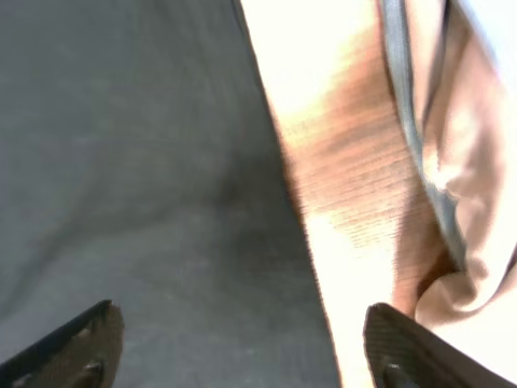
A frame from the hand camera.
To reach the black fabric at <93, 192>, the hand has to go left.
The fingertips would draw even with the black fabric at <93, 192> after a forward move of 9.3 centimetres.
